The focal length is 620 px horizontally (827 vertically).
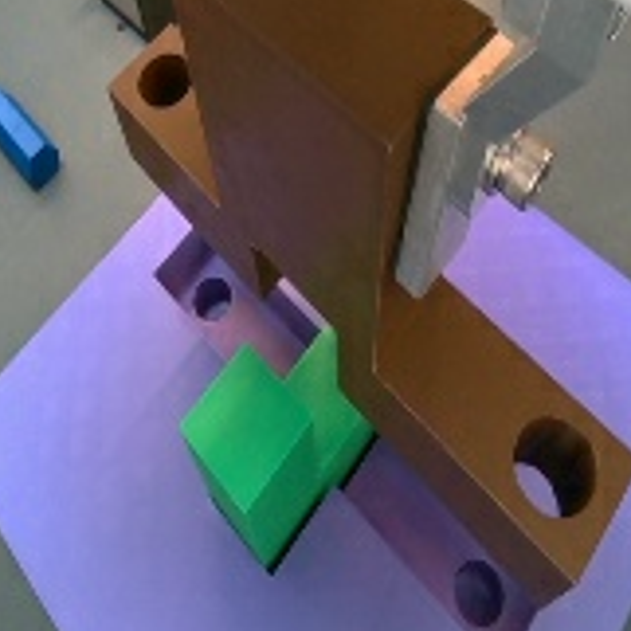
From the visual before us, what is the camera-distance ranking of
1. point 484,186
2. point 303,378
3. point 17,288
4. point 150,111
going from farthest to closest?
point 17,288 → point 303,378 → point 150,111 → point 484,186

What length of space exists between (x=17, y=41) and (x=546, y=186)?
0.36 meters

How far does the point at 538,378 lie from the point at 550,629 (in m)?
0.08

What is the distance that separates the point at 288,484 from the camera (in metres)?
0.20

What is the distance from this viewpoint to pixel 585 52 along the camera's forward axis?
93 mm

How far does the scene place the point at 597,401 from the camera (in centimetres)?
24.7

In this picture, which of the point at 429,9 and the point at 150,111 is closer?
the point at 429,9

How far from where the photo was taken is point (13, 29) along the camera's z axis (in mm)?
418

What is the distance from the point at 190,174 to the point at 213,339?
0.300ft

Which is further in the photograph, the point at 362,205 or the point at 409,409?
the point at 409,409

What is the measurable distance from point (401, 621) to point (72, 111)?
0.31 m

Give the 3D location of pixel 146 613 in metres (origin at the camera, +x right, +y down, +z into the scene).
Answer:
(-0.062, 0.081, 0.224)

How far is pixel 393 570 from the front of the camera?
0.744ft

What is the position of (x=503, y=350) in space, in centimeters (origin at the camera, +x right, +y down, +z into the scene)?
(5.3, 0.7, 17.8)

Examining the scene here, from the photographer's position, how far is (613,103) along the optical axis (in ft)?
1.21

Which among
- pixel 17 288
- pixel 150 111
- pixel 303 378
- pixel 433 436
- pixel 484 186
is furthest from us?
pixel 17 288

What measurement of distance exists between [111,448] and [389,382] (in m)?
0.13

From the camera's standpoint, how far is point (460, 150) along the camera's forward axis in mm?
114

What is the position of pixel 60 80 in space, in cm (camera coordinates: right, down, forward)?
(-17.2, -11.9, 39.7)

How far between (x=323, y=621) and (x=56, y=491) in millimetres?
111

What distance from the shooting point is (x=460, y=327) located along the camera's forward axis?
0.18m

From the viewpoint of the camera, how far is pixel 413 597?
0.733 feet

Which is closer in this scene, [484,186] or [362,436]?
[484,186]
